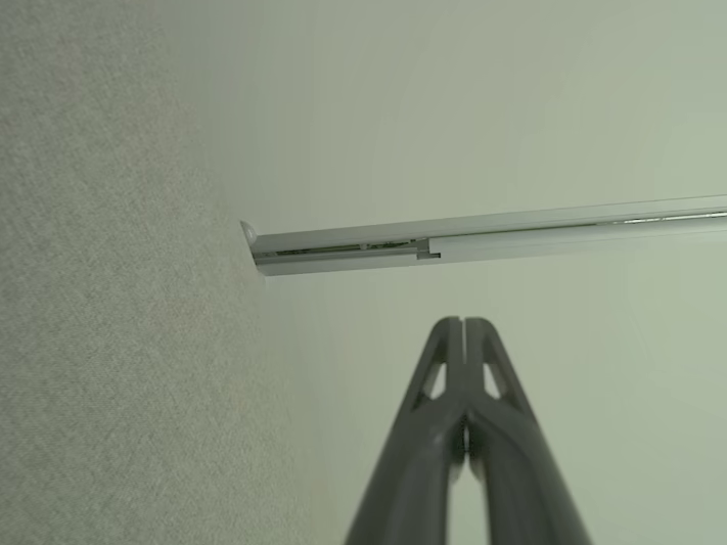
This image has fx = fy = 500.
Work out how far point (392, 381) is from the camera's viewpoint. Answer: 83.9 cm
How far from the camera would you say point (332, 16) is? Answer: 62.3 cm
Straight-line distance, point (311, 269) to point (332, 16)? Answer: 33.9 cm
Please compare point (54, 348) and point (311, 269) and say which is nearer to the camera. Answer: point (54, 348)
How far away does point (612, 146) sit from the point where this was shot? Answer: 63.8 cm
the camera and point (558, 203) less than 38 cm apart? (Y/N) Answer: N
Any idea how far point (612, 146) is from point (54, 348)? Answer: 65.2 cm
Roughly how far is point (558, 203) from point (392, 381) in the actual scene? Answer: 39.4 cm
